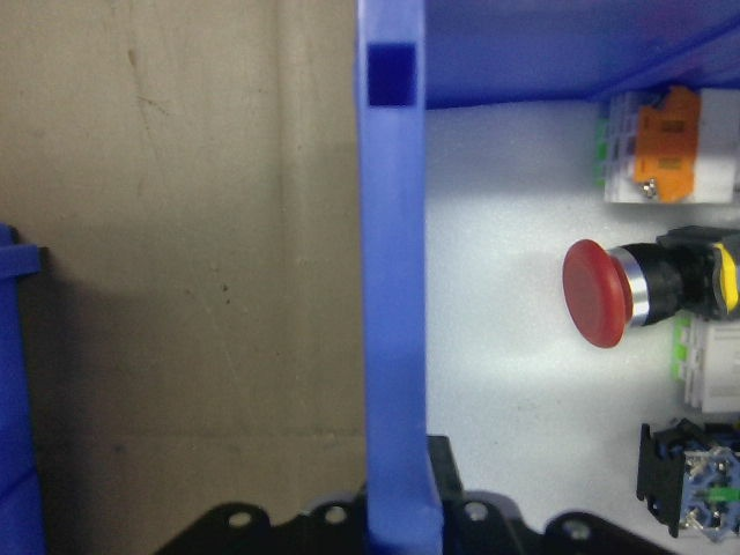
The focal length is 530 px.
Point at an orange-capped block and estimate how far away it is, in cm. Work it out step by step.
Pixel: (666, 141)
Endpoints: (662, 201), (670, 88)
Span in pixels = √((670 - 662)² + (201 - 88)²) = 113 px
Actual span ≈ 4.2 cm
Distance = focal length · actual span / span in pixels = 530 · 4.2 / 113 = 19.7 cm
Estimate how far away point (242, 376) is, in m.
0.262
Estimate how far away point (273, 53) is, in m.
0.241
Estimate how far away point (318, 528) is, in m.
0.109
